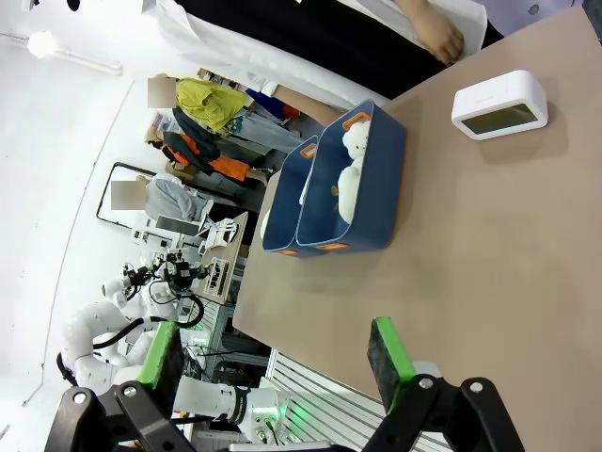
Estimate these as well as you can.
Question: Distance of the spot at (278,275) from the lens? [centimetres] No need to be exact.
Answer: Roughly 97 cm.

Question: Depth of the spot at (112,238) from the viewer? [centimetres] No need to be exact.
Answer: It's about 426 cm away.

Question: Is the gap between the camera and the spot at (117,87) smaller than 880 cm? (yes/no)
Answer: Yes

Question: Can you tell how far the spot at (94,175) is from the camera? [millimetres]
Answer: Around 4223 mm.

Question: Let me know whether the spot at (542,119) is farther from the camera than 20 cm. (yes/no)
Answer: Yes

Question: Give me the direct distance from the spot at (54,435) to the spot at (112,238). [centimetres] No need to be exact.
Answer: 492 cm

